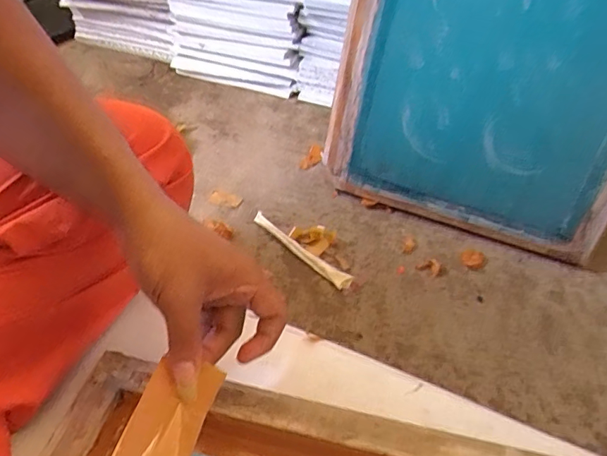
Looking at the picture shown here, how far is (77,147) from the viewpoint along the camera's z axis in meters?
0.316

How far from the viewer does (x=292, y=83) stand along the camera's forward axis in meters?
0.870

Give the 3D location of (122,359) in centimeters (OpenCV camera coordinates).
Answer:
(-15.0, 10.9, 37.7)

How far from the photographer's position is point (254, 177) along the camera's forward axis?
2.358 feet

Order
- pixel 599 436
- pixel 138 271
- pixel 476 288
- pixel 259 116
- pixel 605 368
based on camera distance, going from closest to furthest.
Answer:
pixel 138 271 → pixel 599 436 → pixel 605 368 → pixel 476 288 → pixel 259 116

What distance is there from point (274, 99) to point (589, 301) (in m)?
0.623

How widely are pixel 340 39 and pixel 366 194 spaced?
319 millimetres

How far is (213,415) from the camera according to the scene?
353 mm

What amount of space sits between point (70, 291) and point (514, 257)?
20.55 inches

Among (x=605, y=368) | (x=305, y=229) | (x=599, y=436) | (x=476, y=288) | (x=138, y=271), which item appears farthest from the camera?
(x=305, y=229)

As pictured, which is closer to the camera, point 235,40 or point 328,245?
point 328,245

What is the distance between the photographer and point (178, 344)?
31.3 centimetres

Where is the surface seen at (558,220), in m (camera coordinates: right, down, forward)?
(0.318, -0.009, 0.568)

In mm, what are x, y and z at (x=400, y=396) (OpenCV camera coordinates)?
(85, 148, 401)

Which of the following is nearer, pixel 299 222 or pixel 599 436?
pixel 599 436

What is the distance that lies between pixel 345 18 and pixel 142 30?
0.453m

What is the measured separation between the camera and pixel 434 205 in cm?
63.0

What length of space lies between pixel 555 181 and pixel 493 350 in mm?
219

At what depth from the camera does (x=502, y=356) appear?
502 mm

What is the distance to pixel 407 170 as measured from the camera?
634 millimetres

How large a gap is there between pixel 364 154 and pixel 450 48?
0.185 m

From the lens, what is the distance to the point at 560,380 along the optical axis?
0.480 meters

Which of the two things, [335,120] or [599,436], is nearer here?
[599,436]
